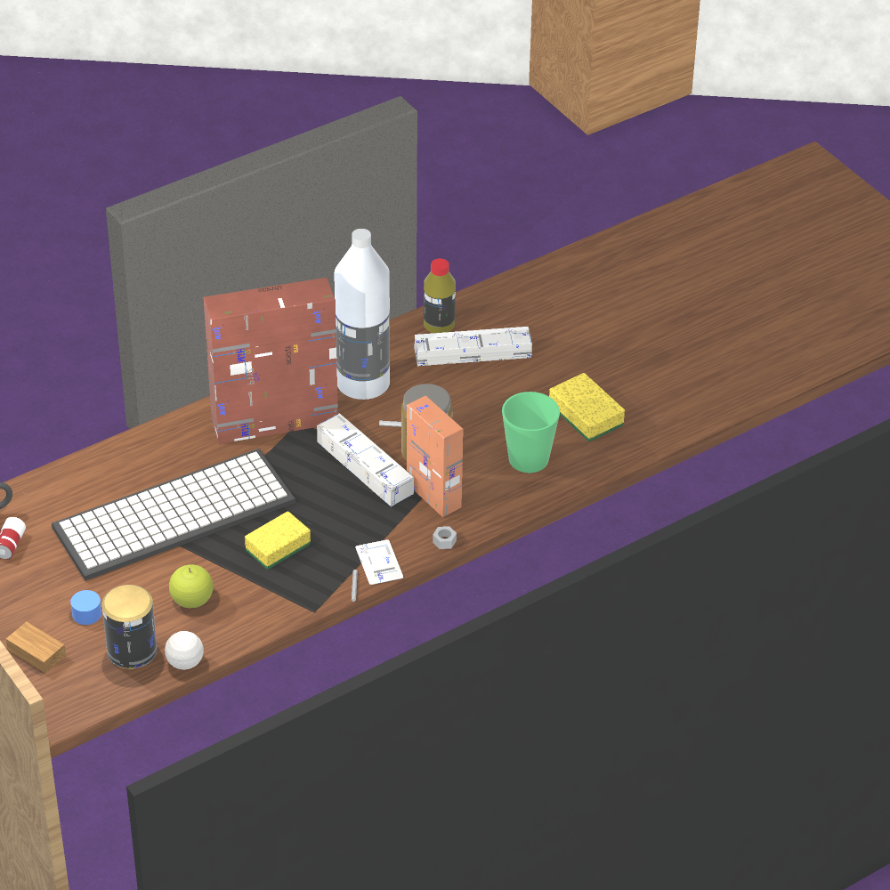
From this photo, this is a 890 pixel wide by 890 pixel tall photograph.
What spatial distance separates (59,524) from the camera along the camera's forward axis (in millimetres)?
4163

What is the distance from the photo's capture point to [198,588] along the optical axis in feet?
13.184

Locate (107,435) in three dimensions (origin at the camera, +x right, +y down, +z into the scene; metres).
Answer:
(-0.717, -0.020, 5.696)

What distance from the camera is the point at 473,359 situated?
446.7 centimetres

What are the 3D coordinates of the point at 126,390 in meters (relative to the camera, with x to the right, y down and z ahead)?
(-0.667, -0.115, 5.624)

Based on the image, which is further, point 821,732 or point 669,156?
point 669,156

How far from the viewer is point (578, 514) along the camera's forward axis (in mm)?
5539

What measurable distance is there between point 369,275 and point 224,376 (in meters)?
0.278

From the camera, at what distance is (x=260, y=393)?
427.0cm

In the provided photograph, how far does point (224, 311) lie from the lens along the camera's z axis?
415.4 cm

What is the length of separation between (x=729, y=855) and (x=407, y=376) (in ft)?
3.191

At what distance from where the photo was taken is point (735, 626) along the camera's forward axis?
4.088m

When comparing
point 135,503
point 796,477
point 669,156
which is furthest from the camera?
point 669,156

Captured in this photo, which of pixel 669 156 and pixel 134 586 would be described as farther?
pixel 669 156

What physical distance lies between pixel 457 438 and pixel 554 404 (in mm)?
215

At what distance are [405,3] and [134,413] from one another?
4.697 feet

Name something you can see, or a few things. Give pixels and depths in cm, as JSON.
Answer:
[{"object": "box", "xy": [271, 359], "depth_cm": 422.6}, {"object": "can", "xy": [129, 626], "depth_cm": 389.9}]

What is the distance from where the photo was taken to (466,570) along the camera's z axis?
17.777 feet
